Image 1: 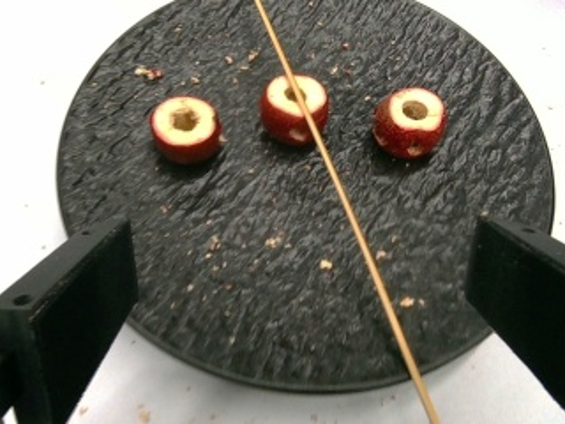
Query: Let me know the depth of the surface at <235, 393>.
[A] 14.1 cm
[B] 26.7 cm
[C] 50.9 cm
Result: A
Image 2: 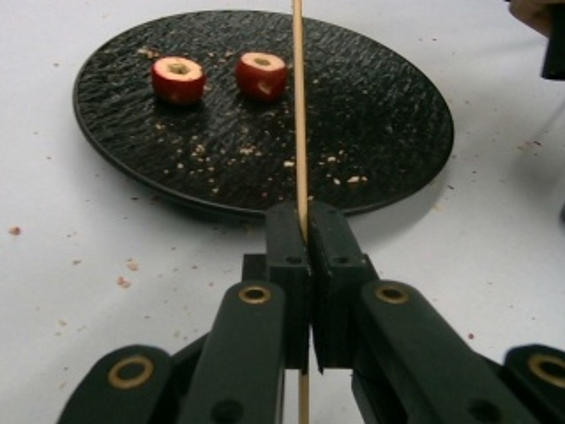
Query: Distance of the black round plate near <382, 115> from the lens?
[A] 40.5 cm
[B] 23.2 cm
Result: B
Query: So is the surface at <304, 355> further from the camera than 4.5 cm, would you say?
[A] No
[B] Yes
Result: B
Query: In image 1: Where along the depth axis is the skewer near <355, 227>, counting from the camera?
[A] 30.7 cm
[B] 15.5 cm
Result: B
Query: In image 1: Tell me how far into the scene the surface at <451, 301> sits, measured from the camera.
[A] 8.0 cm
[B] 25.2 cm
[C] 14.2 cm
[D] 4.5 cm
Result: C
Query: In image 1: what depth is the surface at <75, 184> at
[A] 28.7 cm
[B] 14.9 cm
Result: B
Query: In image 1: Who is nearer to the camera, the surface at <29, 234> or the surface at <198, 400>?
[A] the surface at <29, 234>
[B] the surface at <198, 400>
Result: B
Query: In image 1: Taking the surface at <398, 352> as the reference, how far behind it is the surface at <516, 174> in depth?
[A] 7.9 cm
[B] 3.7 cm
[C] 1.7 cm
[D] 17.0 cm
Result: B
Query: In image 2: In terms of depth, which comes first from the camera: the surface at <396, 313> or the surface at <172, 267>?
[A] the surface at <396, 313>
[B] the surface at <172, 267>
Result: A
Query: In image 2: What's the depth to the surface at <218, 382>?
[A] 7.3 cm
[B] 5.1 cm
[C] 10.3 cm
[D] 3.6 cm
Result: B
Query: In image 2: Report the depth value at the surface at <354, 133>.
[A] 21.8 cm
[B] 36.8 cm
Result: A
